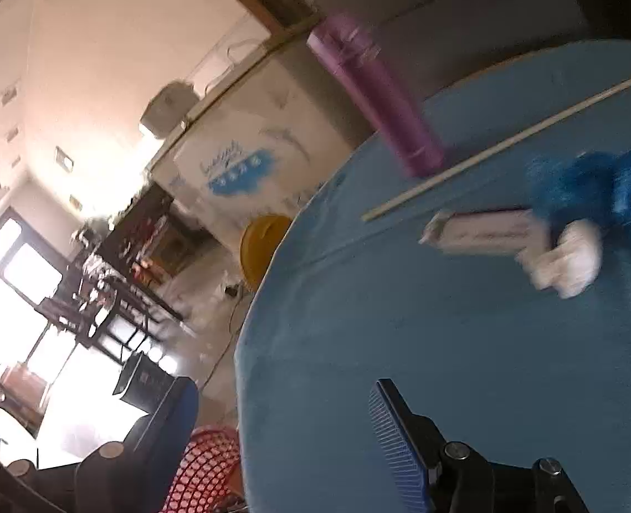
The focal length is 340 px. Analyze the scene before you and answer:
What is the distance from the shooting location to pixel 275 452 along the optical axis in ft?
0.824

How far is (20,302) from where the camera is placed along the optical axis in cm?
373.9

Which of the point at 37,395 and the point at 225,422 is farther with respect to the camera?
the point at 37,395

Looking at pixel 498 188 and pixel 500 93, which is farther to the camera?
pixel 500 93

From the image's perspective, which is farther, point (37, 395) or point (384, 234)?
point (37, 395)

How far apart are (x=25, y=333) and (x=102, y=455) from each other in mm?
5667

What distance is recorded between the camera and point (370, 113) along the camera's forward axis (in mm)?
383

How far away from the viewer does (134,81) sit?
194.3cm

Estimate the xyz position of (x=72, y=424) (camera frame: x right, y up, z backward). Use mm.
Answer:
(-2285, -1552, -2340)

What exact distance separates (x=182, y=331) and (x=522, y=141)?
2.189 m

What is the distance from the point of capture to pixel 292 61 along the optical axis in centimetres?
90.3

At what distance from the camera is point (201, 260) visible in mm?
2898

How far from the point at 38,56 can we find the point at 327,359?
3562 millimetres

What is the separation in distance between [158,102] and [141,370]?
4.138ft

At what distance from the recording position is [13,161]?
130.17 inches

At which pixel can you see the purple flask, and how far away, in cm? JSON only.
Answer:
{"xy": [380, 96], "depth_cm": 35.6}

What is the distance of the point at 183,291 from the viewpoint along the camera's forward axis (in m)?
2.659

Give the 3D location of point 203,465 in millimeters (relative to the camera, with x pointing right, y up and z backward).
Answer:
(-162, -308, -417)
